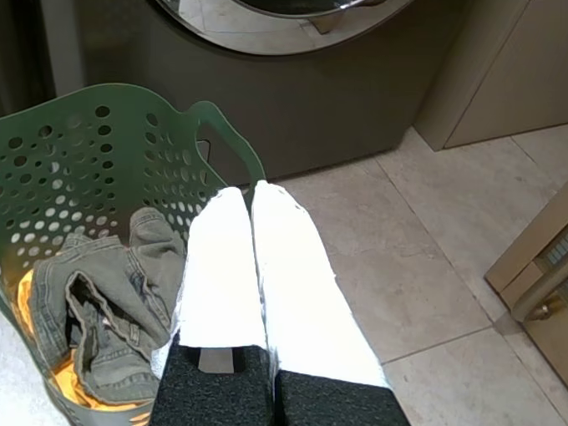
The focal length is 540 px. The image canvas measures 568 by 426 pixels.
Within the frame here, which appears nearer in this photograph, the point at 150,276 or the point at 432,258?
the point at 150,276

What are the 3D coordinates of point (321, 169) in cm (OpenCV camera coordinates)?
(6.9, -8.6, 110.9)

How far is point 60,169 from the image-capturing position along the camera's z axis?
2.320 ft

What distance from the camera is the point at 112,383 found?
0.651 m

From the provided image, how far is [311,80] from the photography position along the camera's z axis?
2.906ft

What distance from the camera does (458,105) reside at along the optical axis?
1.097 meters

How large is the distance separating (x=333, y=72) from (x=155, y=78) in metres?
0.296

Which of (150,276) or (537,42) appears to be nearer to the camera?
(150,276)

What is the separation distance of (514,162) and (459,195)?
17.5 cm

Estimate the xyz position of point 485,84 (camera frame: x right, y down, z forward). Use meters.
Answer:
(0.366, -0.236, 1.064)

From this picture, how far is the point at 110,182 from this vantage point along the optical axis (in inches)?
30.79

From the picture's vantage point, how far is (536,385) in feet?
2.976

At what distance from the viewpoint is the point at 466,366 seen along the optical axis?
89.9 centimetres

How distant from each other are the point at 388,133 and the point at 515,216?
29.6 cm

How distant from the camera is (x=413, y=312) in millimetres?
942

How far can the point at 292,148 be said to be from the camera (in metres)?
0.998

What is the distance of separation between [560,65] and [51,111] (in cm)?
95.2

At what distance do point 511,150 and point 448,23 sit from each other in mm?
419

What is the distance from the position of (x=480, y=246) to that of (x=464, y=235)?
1.37 inches

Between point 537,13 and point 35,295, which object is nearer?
point 35,295

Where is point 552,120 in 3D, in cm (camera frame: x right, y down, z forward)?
(57.8, -20.1, 127.7)
